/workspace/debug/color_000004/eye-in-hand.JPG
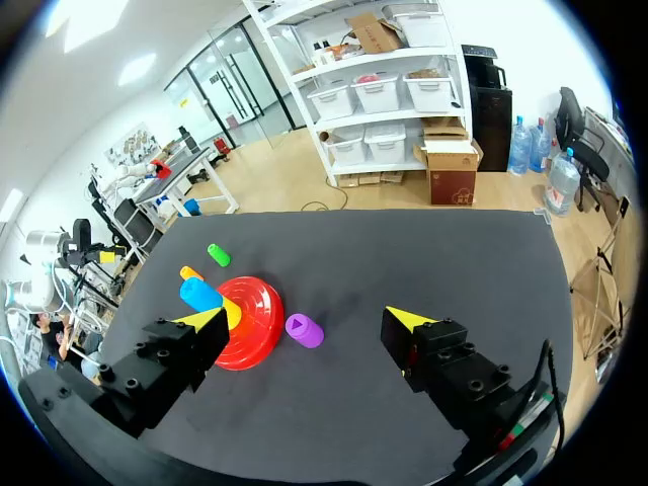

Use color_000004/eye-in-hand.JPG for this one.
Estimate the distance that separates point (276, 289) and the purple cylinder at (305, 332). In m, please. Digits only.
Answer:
0.138
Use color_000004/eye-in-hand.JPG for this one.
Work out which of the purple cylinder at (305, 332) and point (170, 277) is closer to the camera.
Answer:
purple cylinder at (305, 332)
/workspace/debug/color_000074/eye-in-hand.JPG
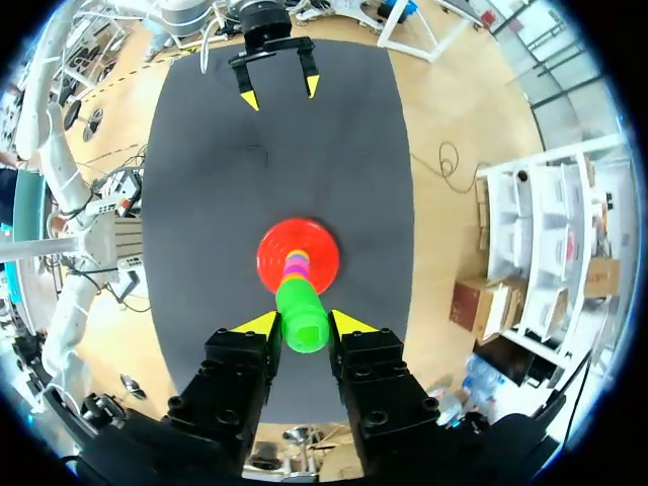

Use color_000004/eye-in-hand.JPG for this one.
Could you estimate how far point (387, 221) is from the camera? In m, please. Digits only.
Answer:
0.372
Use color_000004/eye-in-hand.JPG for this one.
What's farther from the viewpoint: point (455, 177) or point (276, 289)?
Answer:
point (455, 177)
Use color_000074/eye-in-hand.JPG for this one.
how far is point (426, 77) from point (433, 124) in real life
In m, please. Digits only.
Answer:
0.473
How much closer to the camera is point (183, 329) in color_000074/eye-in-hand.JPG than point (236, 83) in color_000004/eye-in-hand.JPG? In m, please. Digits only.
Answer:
2.940
